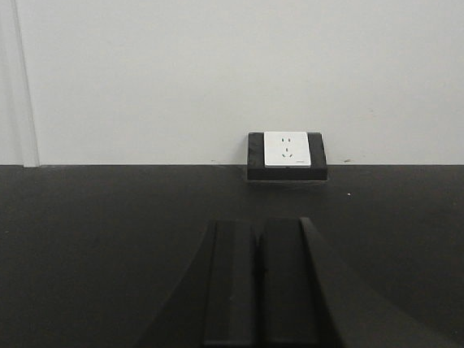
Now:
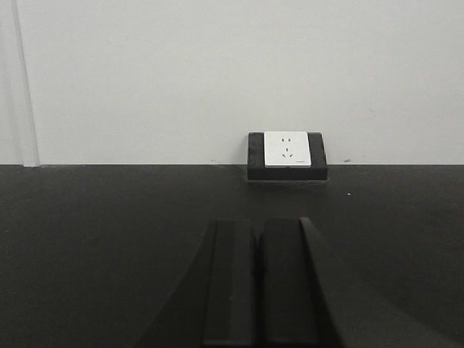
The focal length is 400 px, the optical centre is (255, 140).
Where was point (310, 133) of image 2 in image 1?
[309, 133]
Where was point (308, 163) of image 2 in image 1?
[308, 163]
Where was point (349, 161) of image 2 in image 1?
[348, 161]
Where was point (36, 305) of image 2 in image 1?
[37, 305]
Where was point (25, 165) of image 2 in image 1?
[25, 165]
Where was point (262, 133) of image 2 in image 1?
[261, 133]
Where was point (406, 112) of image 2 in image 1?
[406, 112]
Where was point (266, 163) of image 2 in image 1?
[266, 163]
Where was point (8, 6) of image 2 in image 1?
[8, 6]
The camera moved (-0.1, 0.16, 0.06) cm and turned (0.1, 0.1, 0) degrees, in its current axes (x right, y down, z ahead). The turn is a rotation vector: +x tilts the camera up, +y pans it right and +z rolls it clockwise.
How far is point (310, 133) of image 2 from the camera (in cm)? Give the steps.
Match in image 1: (309, 133)
Lens distortion: small
With the camera's turn undone = (309, 133) rotated by (-0.1, -0.1, 0) degrees = (308, 134)
Parallax in x = 308 - 310 = -2 px, too small to triangulate
Depth ≈ 78.7 cm
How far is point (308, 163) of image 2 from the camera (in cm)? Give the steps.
Match in image 1: (308, 163)
Lens distortion: small
With the camera's turn undone = (308, 163) rotated by (-0.1, -0.1, 0) degrees = (307, 164)
Parallax in x = 307 - 308 = -1 px, too small to triangulate
Depth ≈ 73.5 cm
